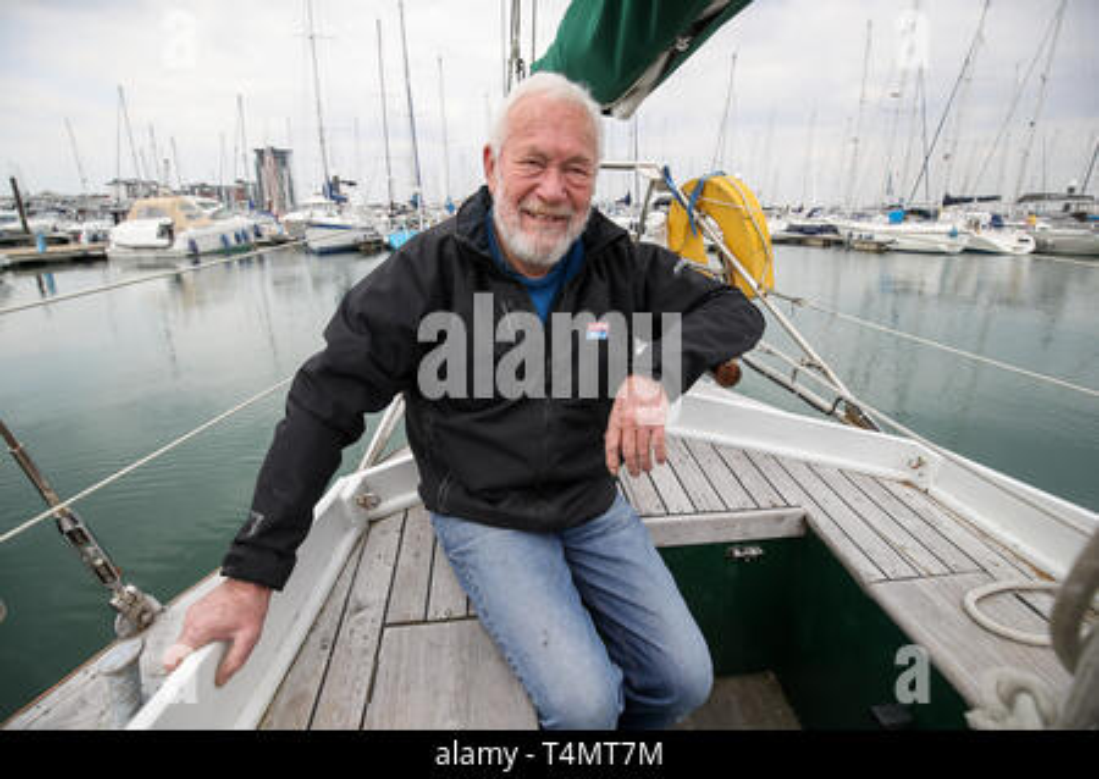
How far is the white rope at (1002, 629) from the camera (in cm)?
136.5
